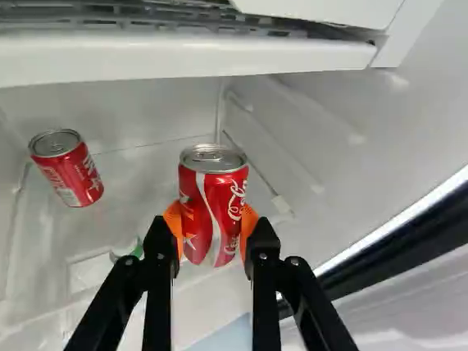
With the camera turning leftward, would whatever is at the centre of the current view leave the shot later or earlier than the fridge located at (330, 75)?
later

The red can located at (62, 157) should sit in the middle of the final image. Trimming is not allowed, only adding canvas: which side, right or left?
left

